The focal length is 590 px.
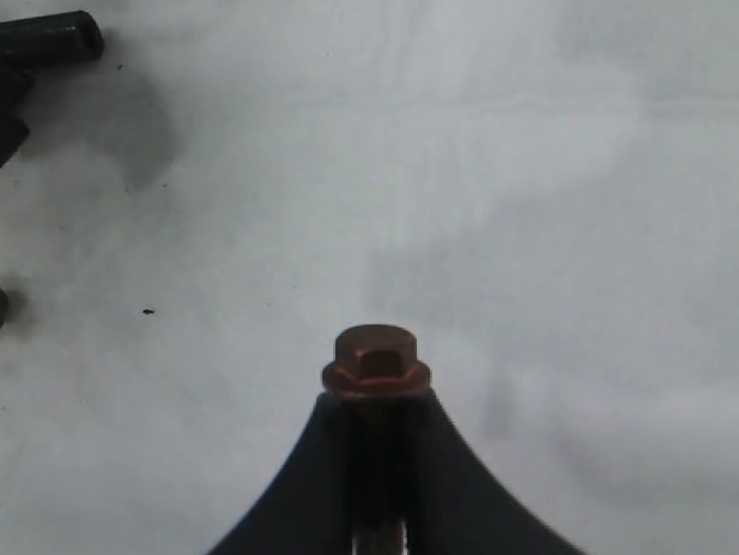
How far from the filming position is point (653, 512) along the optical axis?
18.7 cm

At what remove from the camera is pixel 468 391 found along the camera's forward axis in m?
0.196

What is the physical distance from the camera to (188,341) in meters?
0.211

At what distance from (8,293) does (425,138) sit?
163 mm

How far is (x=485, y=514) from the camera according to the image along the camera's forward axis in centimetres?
7.6

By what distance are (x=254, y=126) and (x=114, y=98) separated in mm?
54

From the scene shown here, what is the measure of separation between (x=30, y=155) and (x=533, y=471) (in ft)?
0.691

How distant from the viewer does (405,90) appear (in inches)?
7.91

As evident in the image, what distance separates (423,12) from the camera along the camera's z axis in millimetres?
201

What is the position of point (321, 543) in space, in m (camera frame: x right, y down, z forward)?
(-0.006, 0.032, 0.072)

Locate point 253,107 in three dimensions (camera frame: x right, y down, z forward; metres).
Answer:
(-0.041, -0.061, 0.209)

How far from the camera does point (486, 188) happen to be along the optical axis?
197 millimetres

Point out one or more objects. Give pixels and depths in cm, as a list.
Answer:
- copper bolt (375, 363): 10.2 cm

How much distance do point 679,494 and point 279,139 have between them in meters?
0.173

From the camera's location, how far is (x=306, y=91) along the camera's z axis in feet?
0.676
